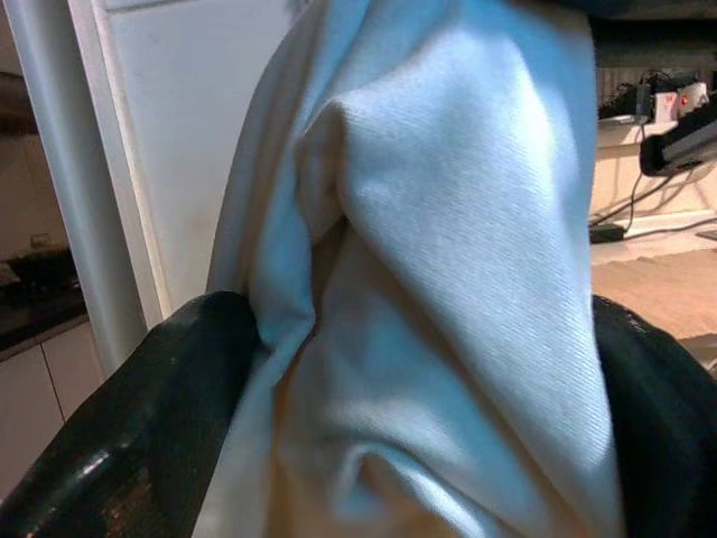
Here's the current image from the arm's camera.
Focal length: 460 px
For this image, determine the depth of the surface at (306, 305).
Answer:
8.2 cm
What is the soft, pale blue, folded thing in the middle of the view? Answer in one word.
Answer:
Cloth
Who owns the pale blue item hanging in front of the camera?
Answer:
Can't tell from the photo
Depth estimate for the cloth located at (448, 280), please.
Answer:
6.3 cm
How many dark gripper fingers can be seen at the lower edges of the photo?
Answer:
Two gripper fingers
